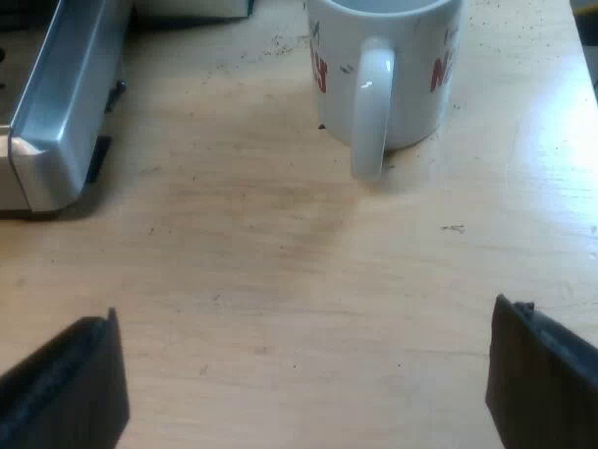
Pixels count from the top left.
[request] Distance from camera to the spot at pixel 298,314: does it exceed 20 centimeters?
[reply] Yep
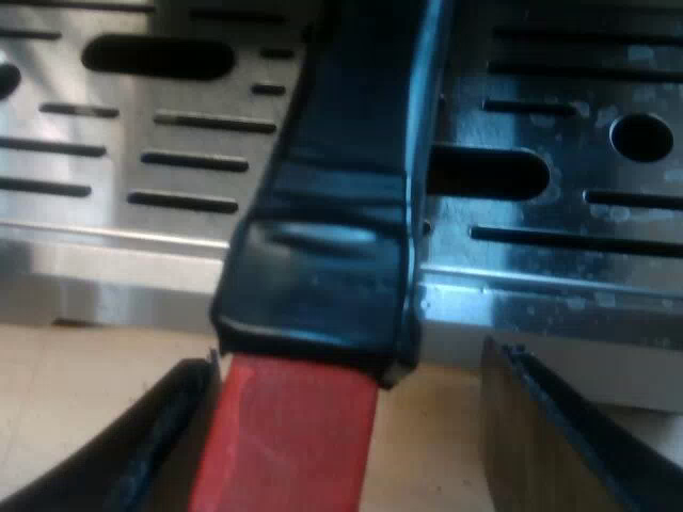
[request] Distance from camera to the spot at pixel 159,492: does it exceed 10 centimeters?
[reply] Nope
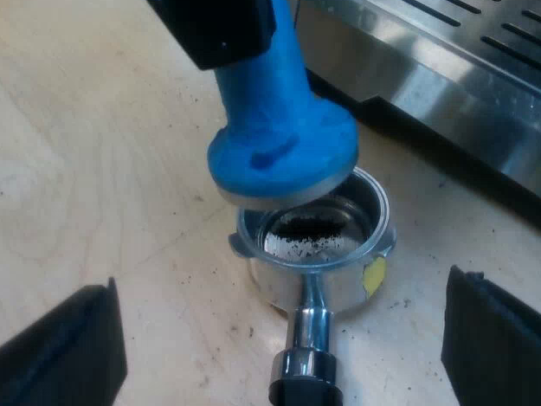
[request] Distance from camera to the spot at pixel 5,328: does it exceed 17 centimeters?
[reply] Yep
